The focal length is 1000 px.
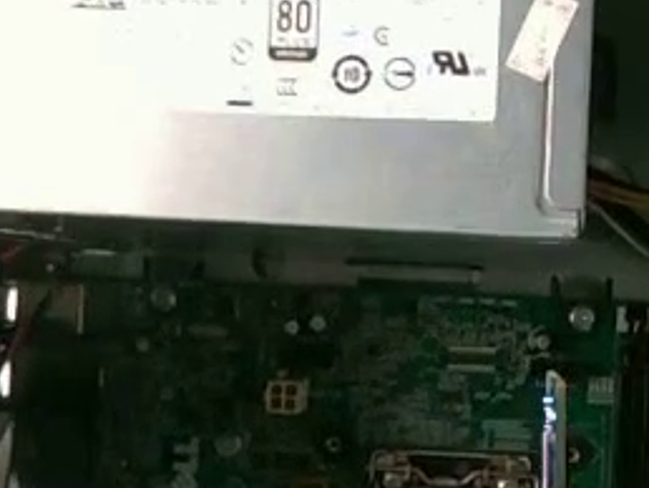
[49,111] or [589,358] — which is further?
[589,358]

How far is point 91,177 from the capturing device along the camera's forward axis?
0.182 m

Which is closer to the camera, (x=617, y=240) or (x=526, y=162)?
(x=526, y=162)

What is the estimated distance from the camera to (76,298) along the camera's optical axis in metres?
0.304

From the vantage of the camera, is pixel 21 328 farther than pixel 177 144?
Yes

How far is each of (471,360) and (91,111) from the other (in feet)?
0.536

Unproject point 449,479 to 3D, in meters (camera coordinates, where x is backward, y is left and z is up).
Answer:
(-0.303, -0.038, -0.073)

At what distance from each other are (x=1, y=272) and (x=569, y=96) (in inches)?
7.19

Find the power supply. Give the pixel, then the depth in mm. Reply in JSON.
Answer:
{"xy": [194, 3], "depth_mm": 181}

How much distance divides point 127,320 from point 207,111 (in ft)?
0.519

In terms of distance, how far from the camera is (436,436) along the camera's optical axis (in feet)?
1.013

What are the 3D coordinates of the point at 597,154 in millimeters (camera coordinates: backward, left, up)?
(-315, -88, 29)

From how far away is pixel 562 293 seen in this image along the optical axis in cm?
30.8

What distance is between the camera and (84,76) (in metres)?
0.183

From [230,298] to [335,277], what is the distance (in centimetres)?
3.4

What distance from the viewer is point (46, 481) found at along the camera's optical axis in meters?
0.262

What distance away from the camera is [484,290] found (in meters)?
0.314

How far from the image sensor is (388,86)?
0.175 m
